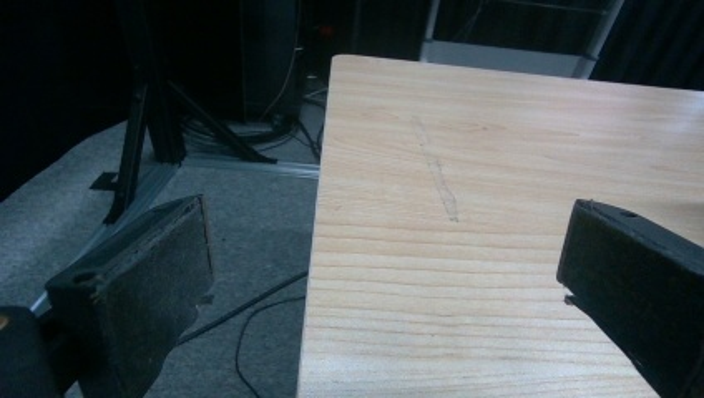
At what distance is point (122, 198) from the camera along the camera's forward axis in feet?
3.310

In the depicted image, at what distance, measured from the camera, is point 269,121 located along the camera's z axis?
4.742ft
